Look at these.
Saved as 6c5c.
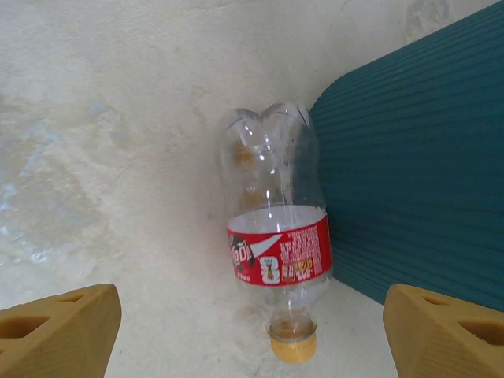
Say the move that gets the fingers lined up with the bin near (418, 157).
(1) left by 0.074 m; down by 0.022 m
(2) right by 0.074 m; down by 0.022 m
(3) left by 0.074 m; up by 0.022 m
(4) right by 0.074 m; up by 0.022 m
4
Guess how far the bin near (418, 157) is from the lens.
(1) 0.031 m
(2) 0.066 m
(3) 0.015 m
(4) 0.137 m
4
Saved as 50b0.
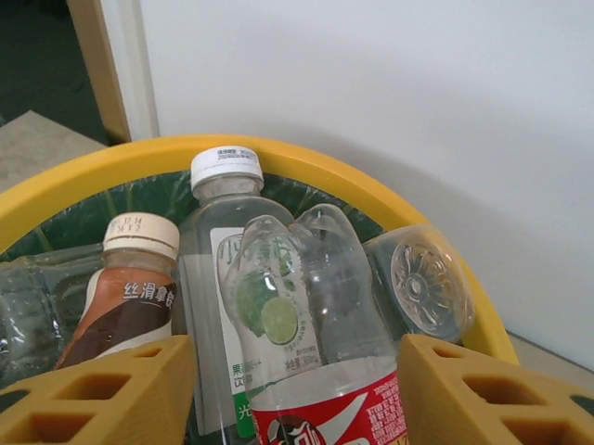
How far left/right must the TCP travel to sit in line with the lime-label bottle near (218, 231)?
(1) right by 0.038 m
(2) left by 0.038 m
2
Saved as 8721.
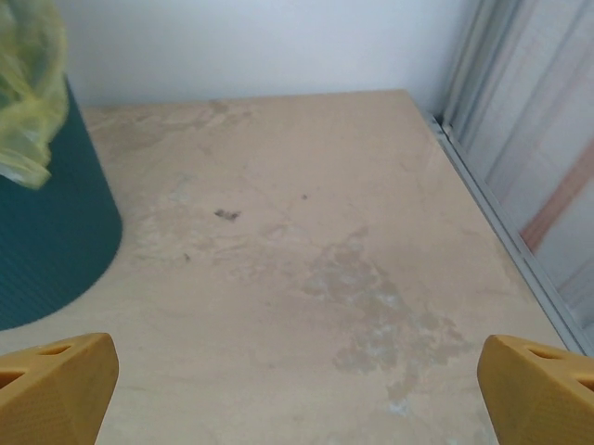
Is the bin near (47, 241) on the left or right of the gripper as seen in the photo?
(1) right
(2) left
2
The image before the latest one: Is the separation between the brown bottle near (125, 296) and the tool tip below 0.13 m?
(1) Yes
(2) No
1
